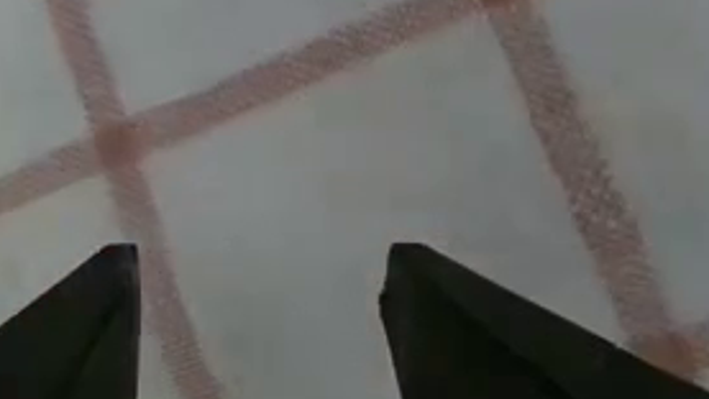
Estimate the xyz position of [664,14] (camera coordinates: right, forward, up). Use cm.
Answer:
(5.3, 15.3, 3.2)

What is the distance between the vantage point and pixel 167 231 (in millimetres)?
166

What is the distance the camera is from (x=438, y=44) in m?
0.158

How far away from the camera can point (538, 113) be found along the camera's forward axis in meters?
0.157

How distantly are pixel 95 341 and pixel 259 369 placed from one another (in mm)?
93

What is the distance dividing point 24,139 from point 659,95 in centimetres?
12.3

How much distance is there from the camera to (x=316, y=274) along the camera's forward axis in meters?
0.163

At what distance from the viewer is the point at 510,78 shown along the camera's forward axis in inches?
6.17

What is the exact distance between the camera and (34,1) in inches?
6.52

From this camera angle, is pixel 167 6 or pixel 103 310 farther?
pixel 167 6

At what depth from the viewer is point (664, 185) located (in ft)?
0.509

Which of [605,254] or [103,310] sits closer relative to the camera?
[103,310]

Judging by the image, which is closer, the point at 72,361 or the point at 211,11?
the point at 72,361

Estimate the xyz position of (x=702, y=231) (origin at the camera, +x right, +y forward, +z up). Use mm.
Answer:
(58, 155, -5)

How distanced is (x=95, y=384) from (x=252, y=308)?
9.1cm

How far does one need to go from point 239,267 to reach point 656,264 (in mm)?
75

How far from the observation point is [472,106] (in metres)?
0.158

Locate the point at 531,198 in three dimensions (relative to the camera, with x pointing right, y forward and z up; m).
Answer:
(0.031, 0.158, 0.001)

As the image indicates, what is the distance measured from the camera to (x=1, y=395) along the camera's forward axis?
0.203 ft

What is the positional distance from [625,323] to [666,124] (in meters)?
0.035

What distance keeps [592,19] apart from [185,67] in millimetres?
76
